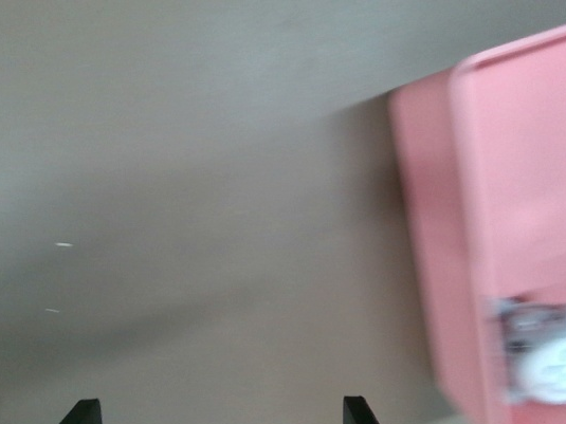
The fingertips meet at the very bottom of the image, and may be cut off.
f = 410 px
Prompt: Could you tell me how far to the left or right the plush at (549, 360) is from the fingers in mm? Reply in plain English.
Response: The arm's lateral step to align the jaws with the plush at (549, 360) is 264mm to the right.

Prompt: Would the plush at (549, 360) remain out ahead of the end effector after it moves 85mm forward? Answer yes or no.
Response: yes

